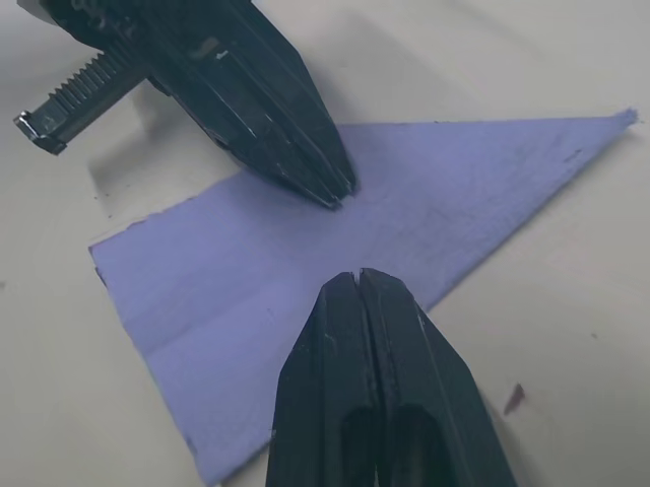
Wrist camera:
Operator: Are the camera and point 601,352 separated by more than 60mm?
Robot: yes
Operator: Depth to point 81,310, please. Measure in mm. A rough figure will do.
Robot: It's about 115mm away.
Operator: Check if point 364,314 is closer to camera than point 286,226.
Robot: yes
Operator: Tell me how far into the scene point 238,209 sits, measured from the camera. Measure in mm. A rough figure will do.
Robot: I'd say 120mm.
Operator: is point 425,139 further away than 70mm from cam
Robot: yes
Operator: Estimate the camera's range to point 387,315. Measure in mm. A rough figure will do.
Robot: The depth is 70mm.
